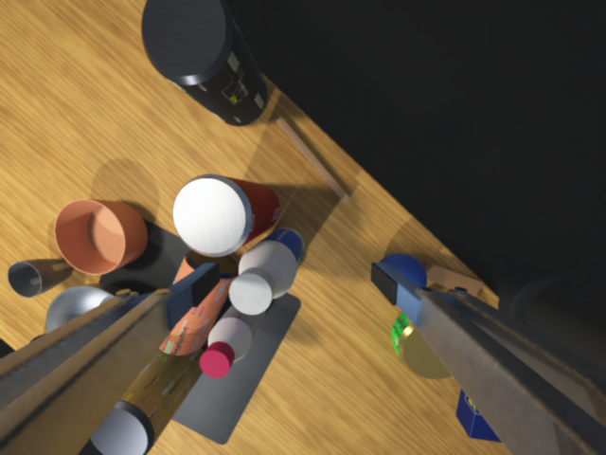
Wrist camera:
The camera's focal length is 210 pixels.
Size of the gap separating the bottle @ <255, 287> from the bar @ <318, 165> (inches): 2.7in
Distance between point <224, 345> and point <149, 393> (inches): 4.5in
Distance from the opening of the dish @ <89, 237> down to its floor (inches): 1.4in
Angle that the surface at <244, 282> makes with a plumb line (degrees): 90°
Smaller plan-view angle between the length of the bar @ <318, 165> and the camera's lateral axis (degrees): 49°
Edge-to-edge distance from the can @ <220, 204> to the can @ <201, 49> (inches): 2.8in
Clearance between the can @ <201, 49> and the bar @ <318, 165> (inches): 0.9in
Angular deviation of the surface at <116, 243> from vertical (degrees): 90°
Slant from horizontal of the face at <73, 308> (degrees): 52°
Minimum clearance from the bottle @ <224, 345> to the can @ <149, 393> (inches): 2.9in
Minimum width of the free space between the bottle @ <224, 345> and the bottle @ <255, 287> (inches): 2.3in
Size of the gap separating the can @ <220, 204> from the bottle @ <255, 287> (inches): 0.2in
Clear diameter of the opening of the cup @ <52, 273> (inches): 1.9in
